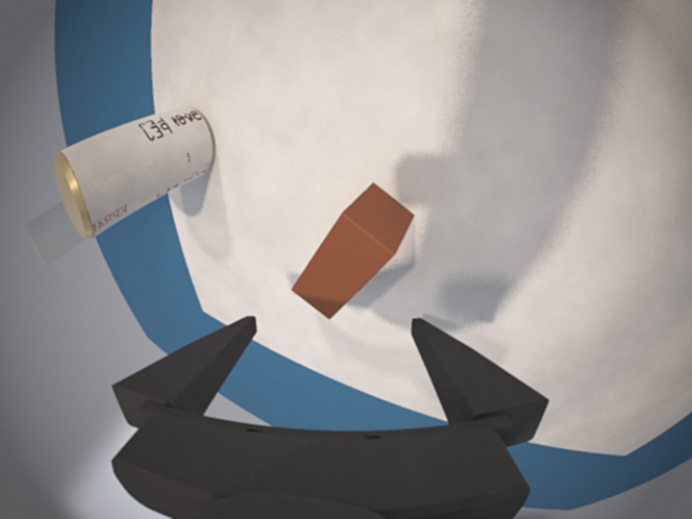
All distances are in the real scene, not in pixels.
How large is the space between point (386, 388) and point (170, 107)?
366 millimetres

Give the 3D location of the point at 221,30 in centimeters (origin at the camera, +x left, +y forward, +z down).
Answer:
(9.0, 14.1, -16.5)

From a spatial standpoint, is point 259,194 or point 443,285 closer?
point 443,285

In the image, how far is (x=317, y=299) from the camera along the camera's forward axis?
0.574 feet

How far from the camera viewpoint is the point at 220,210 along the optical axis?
0.241 meters

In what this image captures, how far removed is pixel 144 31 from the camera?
0.963 metres

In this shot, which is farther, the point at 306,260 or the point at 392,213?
the point at 306,260

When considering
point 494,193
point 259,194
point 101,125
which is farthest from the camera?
point 101,125

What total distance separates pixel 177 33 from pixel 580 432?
58.9 cm

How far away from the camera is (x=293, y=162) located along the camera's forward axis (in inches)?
7.21

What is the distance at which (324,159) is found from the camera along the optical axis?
0.173 metres

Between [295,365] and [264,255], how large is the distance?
2.101 metres

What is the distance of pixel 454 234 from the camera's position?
0.540 feet

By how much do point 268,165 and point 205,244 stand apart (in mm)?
144

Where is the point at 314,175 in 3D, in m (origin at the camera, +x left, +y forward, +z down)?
(0.021, 0.182, -0.056)

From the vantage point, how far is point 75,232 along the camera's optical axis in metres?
0.859

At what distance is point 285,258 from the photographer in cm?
23.9
